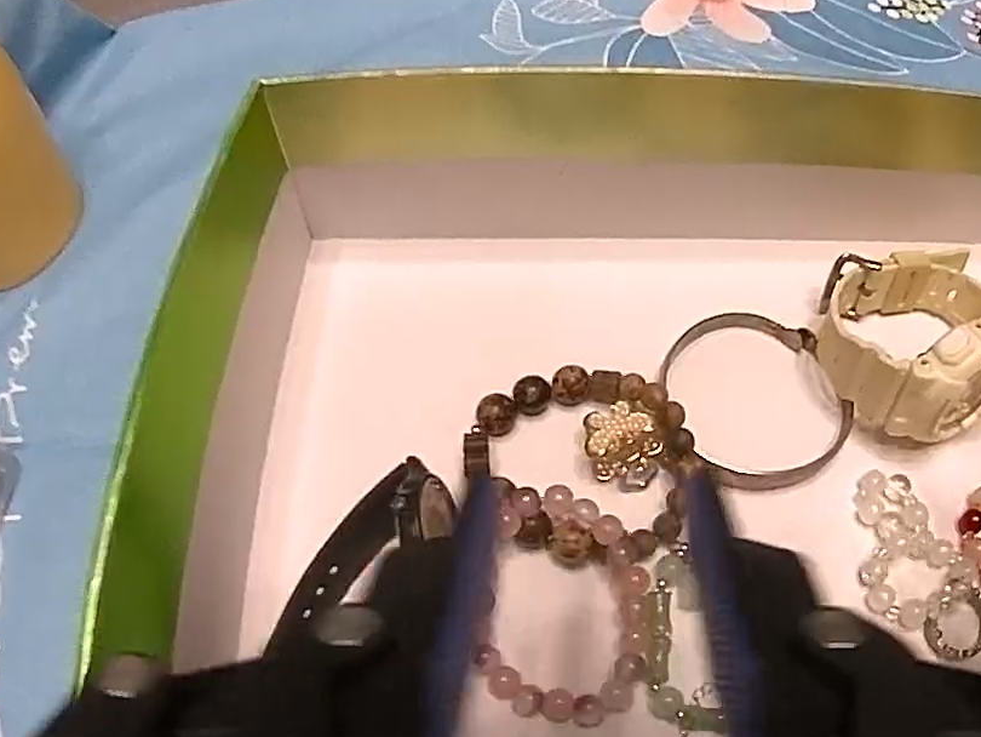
Query: Can you tell me whether the cream watch near (934, 395) or the gold charm near (624, 439) is smaller in real life?
Result: The gold charm.
Query: right or left: to end up in the horizontal centre of the frame, which way does the cream watch near (934, 395) move?
Result: Left.
Query: Moving the gold charm near (624, 439) toward the cream watch near (934, 395): is that a move to the left or to the right in this view?
Result: Right.
